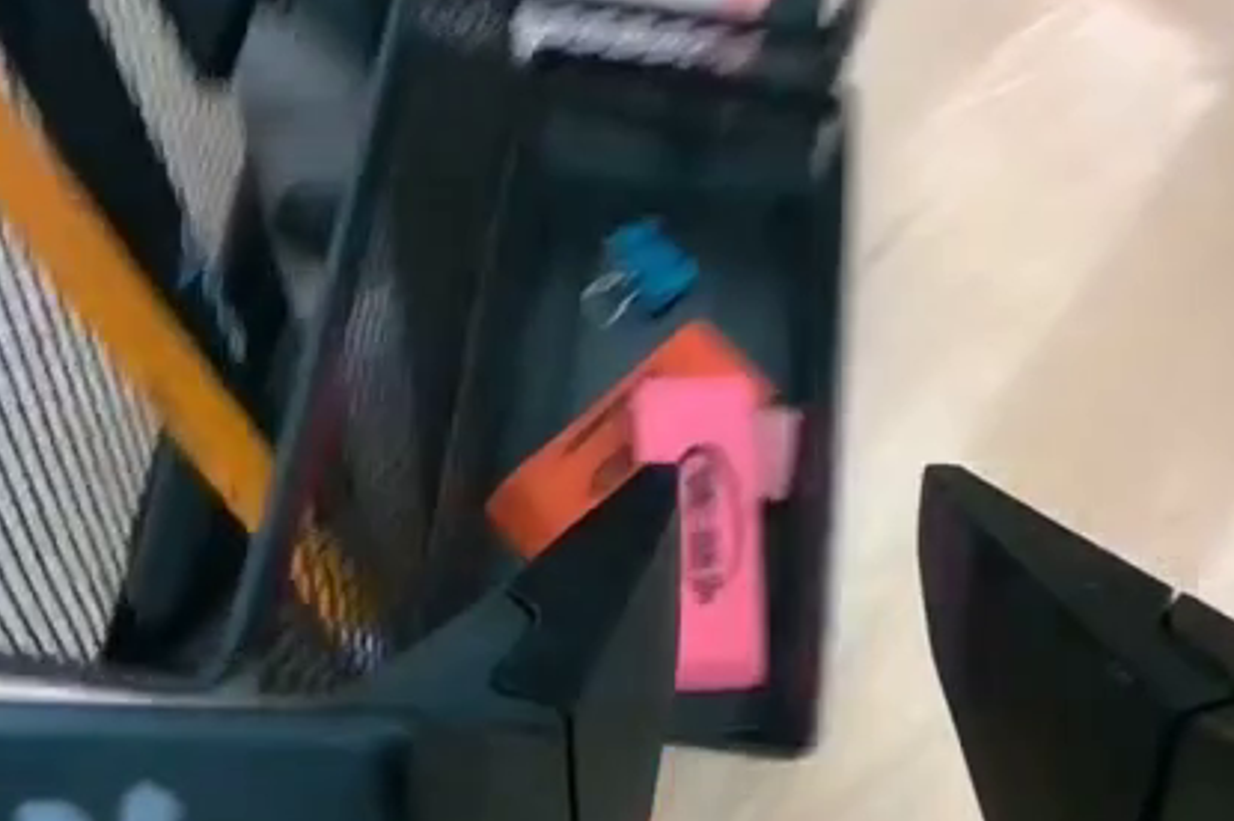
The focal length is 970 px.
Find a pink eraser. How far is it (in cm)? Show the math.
Location: (691, 414)
Endpoints: (692, 380), (709, 689)
Size in pixels = √((709 − 692)² + (689 − 380)²) = 309 px
Real size ≈ 5.0 cm
Depth = focal length × real size / size in pixels = 970 × 5.0 / 309 = 15.7 cm
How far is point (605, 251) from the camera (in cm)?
18.7
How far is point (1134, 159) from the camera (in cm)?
21.1
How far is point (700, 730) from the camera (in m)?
0.148
